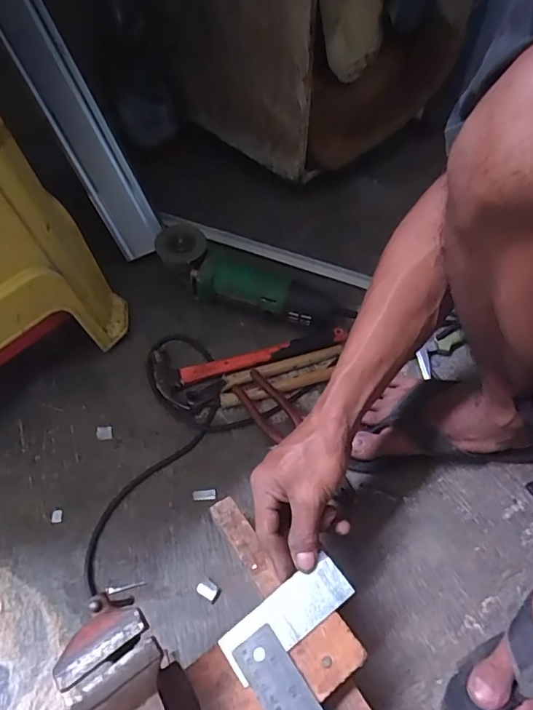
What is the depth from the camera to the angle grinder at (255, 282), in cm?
66.5
